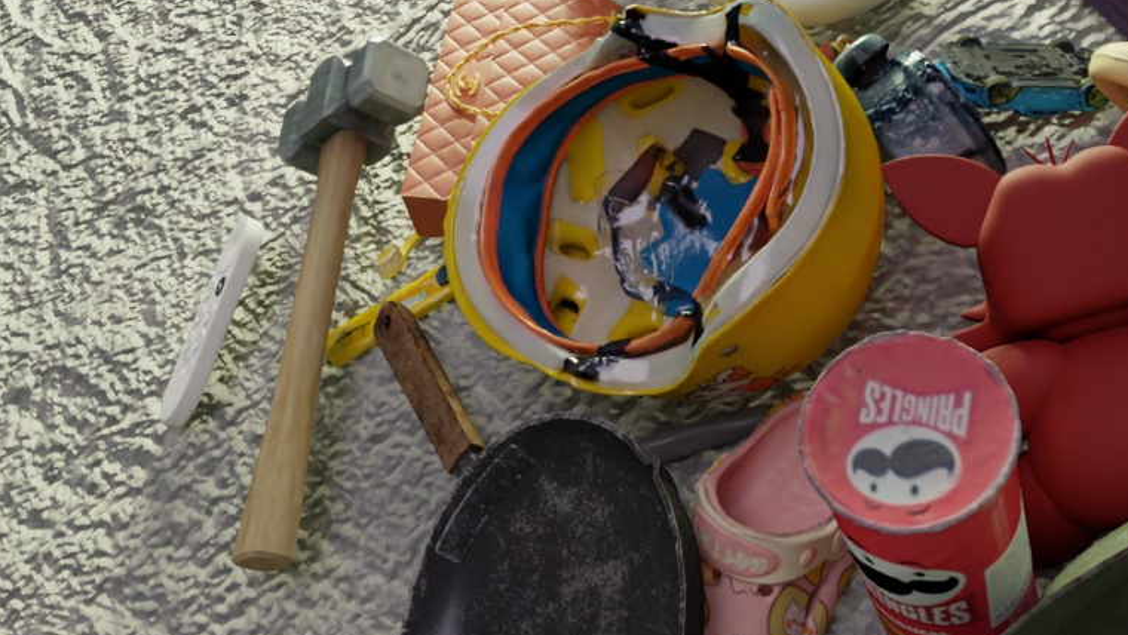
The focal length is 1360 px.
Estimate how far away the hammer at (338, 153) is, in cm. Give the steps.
Opposite edges: (382, 41), (233, 563)
True size parallel to the image plane ≈ 32.2 cm
Size in pixels = √((382 - 233)² + (563 - 41)²) = 543 px
Depth = focal length · true size / size in pixels = 1360 · 32.2 / 543 = 80.6 cm
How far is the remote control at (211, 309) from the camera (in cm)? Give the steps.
Opposite edges: (253, 218), (169, 426)
True size parallel to the image plane ≈ 13.9 cm
Size in pixels = √((253 - 169)² + (426 - 218)²) = 224 px
Depth = focal length · true size / size in pixels = 1360 · 13.9 / 224 = 84.4 cm
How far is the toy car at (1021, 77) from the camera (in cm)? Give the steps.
Opposite edges: (937, 66), (1089, 72)
True size parallel to the image plane ≈ 8.4 cm
Size in pixels = √((1089 - 937)² + (72 - 66)²) = 152 px
Depth = focal length · true size / size in pixels = 1360 · 8.4 / 152 = 75.2 cm
